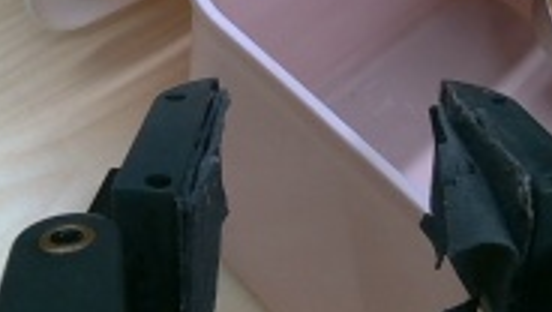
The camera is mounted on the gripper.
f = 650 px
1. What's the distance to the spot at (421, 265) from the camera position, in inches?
About 5.5 in
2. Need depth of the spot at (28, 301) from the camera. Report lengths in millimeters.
About 64 mm
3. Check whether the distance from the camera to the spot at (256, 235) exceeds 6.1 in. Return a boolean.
True
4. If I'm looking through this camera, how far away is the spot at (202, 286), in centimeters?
About 8.6 cm
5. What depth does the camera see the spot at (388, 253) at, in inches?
About 5.8 in
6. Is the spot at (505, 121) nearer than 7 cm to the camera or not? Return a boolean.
False
